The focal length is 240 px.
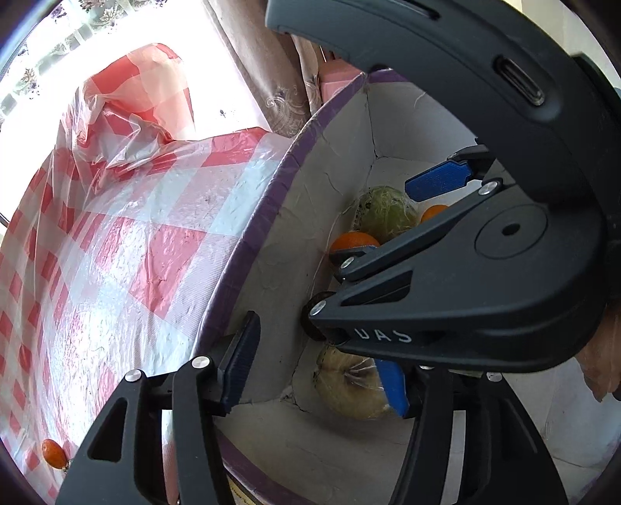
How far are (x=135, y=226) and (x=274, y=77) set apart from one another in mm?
888

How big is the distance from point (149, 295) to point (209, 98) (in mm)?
954

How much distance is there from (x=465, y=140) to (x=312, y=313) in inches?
10.19

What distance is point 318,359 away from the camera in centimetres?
16.0

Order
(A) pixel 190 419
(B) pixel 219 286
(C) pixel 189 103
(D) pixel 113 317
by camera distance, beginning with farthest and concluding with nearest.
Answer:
(C) pixel 189 103 > (D) pixel 113 317 > (B) pixel 219 286 > (A) pixel 190 419

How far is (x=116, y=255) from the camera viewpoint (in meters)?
0.159

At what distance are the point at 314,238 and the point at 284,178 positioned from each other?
0.056 m

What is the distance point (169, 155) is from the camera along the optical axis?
202mm

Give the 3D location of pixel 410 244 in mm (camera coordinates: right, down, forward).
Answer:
(29, -4, 65)

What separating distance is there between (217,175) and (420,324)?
0.162 m

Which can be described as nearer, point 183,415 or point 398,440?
point 183,415

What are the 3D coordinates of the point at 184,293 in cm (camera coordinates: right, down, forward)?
(-6.7, 1.9, 11.3)

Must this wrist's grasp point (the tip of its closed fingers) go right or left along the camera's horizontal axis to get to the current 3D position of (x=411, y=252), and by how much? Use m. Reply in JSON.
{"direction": "right", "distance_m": 0.029}

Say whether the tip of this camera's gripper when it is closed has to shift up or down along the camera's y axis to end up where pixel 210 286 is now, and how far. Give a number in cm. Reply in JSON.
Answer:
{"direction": "up", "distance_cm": 2.1}

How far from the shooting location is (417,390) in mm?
65

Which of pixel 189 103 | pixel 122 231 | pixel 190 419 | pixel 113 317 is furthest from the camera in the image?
pixel 189 103

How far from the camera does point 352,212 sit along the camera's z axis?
23.7cm

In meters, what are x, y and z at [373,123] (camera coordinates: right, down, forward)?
(0.069, -0.150, 0.232)

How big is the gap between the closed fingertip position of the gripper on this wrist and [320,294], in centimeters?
5.6

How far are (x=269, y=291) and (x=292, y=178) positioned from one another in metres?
0.069

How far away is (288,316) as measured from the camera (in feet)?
0.520

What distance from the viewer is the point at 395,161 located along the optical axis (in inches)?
10.35

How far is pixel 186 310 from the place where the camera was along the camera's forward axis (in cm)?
10.7

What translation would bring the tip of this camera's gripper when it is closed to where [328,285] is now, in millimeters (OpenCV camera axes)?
(15, -11, 75)

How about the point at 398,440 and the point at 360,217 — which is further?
the point at 360,217

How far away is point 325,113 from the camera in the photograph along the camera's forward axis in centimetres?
15.9
